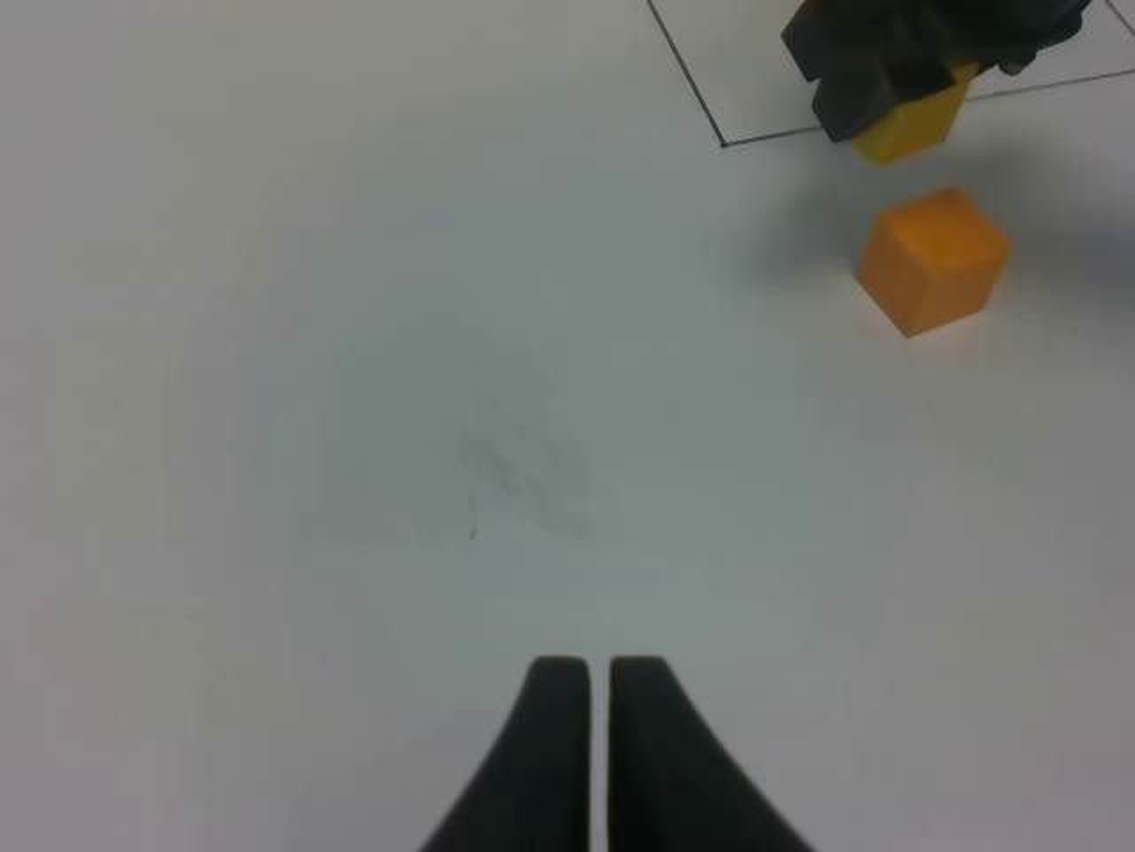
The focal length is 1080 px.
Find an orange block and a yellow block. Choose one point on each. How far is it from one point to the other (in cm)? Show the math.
Orange block: pixel (935, 258), depth ≈ 39.5 cm
Yellow block: pixel (915, 125), depth ≈ 37.0 cm
Gap across the image ≈ 4.4 cm
Depth gap = 39.5 - 37.0 = 2.5 cm
Straight-line distance = √(gap across the image² + depth gap²) = √(4.4² + 2.5²) = 5.1 cm
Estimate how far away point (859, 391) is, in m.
0.402
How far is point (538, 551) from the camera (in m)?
0.366
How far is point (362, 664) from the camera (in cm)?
34.3
